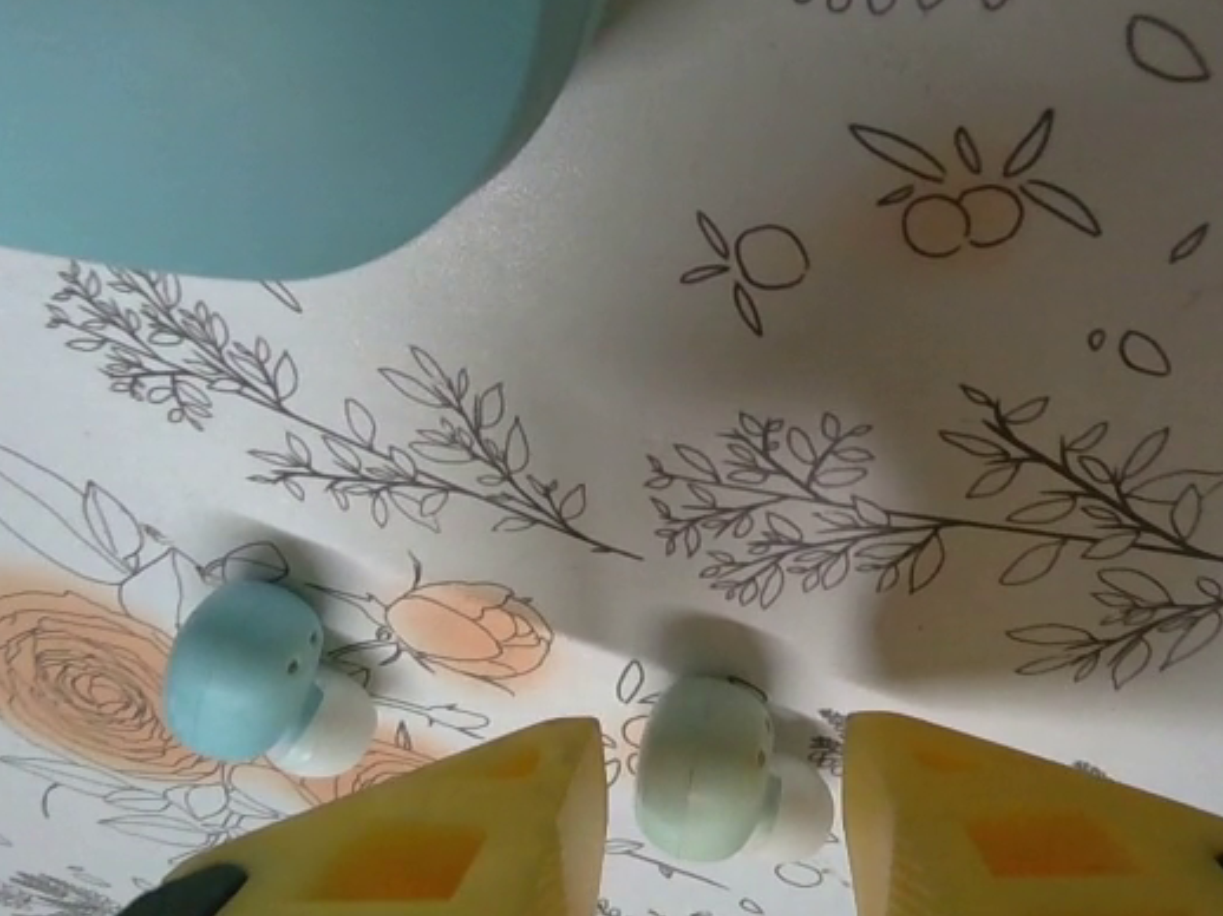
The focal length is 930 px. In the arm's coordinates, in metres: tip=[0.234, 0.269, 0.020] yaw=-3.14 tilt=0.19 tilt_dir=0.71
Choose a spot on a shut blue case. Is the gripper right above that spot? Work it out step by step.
Shut blue case: pixel (258, 31)
Spot straight below the gripper: (725, 749)
Error right in the picture ≈ -0.020 m
Error up in the picture ≈ 0.072 m
Picture right, in the arm's axes = (cos(yaw), sin(yaw)) = (cos(-3.14), sin(-3.14)) = (-1.000, -0.002)
Picture up, in the arm's axes = (-sin(yaw), cos(yaw)) = (0.002, -1.000)
Move = error right × picture right + error up × picture up = -0.020 × (-1.000, -0.002) + 0.072 × (0.002, -1.000) = (0.020, -0.072) m
Goal = tip + move = (0.234, 0.269) + (0.020, -0.072) = (0.254, 0.197) m
Length of the move = √(0.020² + (-0.072)²) = 0.075 m
Lined up (within 0.02 m)? 0.075 ≥ 0.02, so no
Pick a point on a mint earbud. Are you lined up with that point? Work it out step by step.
Mint earbud: pixel (711, 768)
Spot straight below the gripper: (725, 749)
Error right in the picture ≈ -0.002 m
Error up in the picture ≈ -0.002 m
Picture right, in the arm's axes = (cos(yaw), sin(yaw)) = (cos(-3.14), sin(-3.14)) = (-1.000, -0.002)
Picture up, in the arm's axes = (-sin(yaw), cos(yaw)) = (0.002, -1.000)
Move = error right × picture right + error up × picture up = -0.002 × (-1.000, -0.002) + (-0.002) × (0.002, -1.000) = (0.002, 0.002) m
Goal = tip + move = (0.234, 0.269) + (0.002, 0.002) = (0.236, 0.271) m
Length of the move = √(0.002² + 0.002²) = 0.003 m
Lined up (within 0.02 m)? 0.003 < 0.02, so yes
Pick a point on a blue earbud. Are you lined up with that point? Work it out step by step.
Blue earbud: pixel (244, 671)
Spot straight below the gripper: (725, 749)
Error right in the picture ≈ -0.050 m
Error up in the picture ≈ 0.007 m
Picture right, in the arm's axes = (cos(yaw), sin(yaw)) = (cos(-3.14), sin(-3.14)) = (-1.000, -0.002)
Picture up, in the arm's axes = (-sin(yaw), cos(yaw)) = (0.002, -1.000)
Move = error right × picture right + error up × picture up = -0.050 × (-1.000, -0.002) + 0.007 × (0.002, -1.000) = (0.050, -0.007) m
Goal = tip + move = (0.234, 0.269) + (0.050, -0.007) = (0.284, 0.262) m
Length of the move = √(0.050² + (-0.007)²) = 0.050 m
Lined up (within 0.02 m)? 0.050 ≥ 0.02, so no
